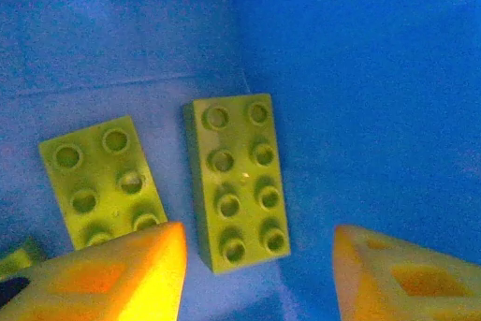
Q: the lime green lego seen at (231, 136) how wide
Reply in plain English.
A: I'd put it at 1.3 inches.
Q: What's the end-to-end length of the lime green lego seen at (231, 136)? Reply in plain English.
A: Roughly 2.4 inches.
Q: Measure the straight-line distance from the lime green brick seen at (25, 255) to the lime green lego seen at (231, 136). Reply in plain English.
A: Approximately 2.9 inches.
